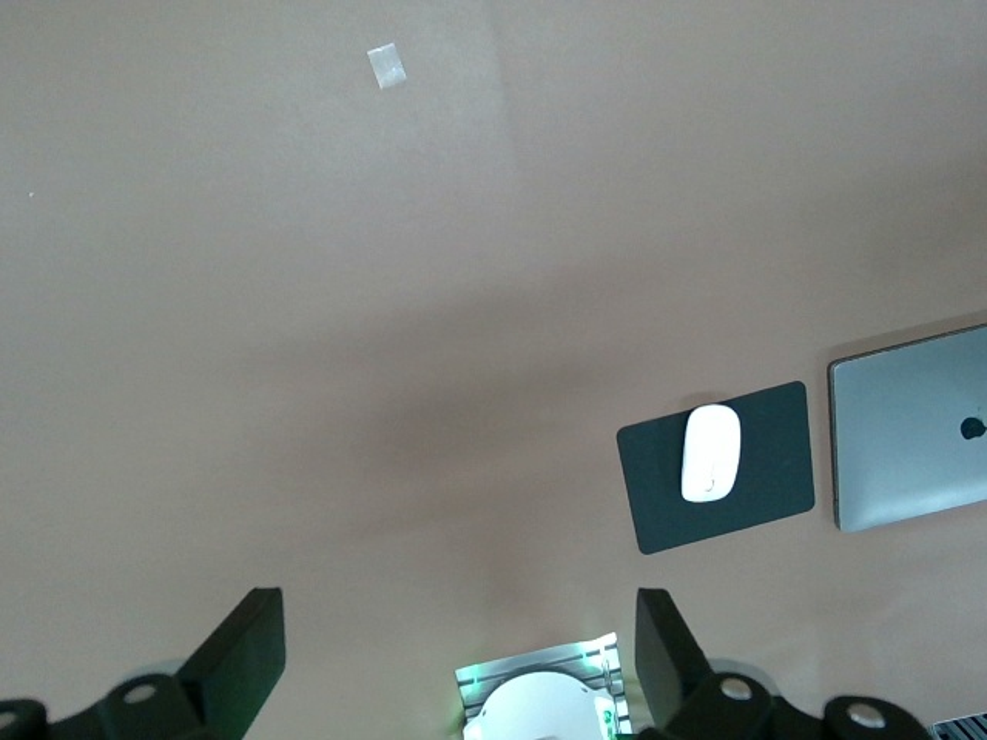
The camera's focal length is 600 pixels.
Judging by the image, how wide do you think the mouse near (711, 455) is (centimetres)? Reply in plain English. Width-wise, the mouse near (711, 455) comes in at 5.8 centimetres.
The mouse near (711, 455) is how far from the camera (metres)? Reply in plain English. The depth of the mouse near (711, 455) is 0.622 metres.
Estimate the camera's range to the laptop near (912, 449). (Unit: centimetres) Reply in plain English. The laptop near (912, 449) has a depth from the camera of 65.1 centimetres.
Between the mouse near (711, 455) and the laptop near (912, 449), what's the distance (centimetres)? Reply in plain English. As the crow flies, the mouse near (711, 455) to the laptop near (912, 449) is 23.4 centimetres.
